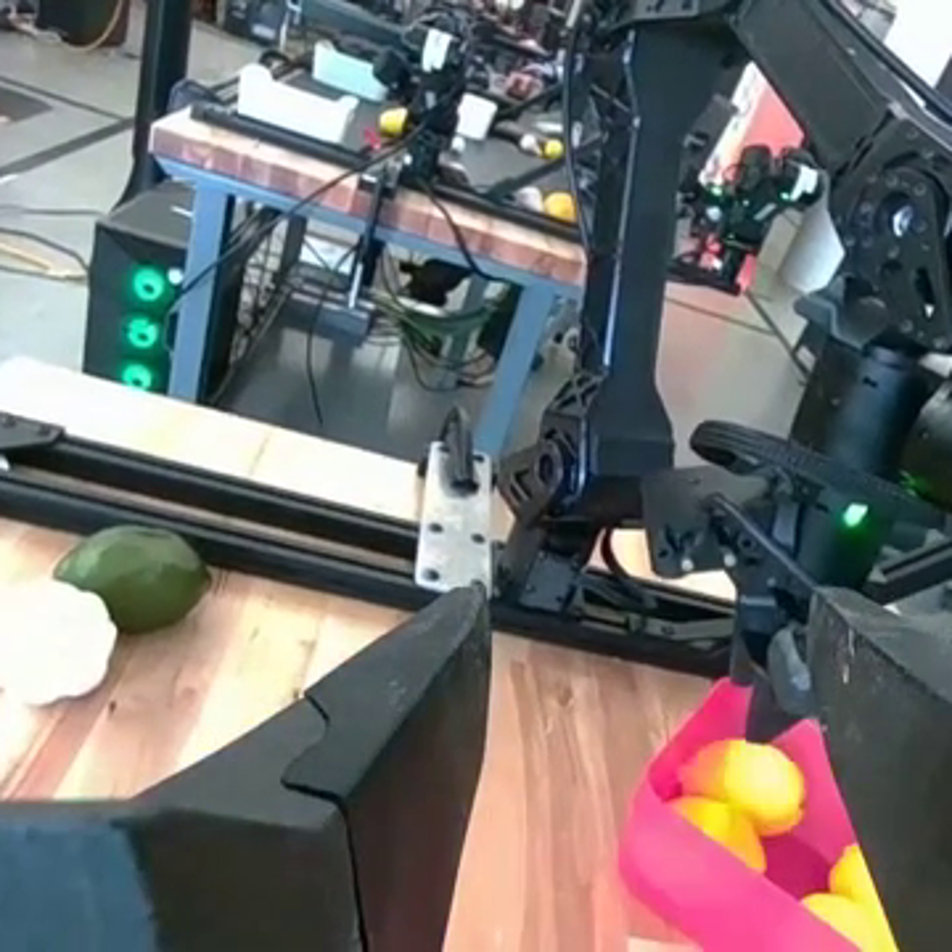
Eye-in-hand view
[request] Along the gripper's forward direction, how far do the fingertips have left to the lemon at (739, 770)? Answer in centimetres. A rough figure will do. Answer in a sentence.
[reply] Depth-wise, along the approach, the lemon at (739, 770) lies in front of the fingers by 28 cm.
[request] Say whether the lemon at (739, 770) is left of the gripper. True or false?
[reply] false
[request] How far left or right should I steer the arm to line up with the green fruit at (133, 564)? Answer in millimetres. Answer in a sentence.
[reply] Lining my fingers up with the green fruit at (133, 564) takes a sideways move of 245 mm to the left.
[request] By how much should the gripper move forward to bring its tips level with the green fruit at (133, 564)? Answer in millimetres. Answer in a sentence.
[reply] For the fingertips to be even with the green fruit at (133, 564), the arm must advance 306 mm.
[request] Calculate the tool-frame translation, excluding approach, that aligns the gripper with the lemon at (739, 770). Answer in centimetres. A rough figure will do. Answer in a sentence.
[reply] To center the lemon at (739, 770) on the tool axis, the gripper moves 7 cm to the right and 25 cm down.
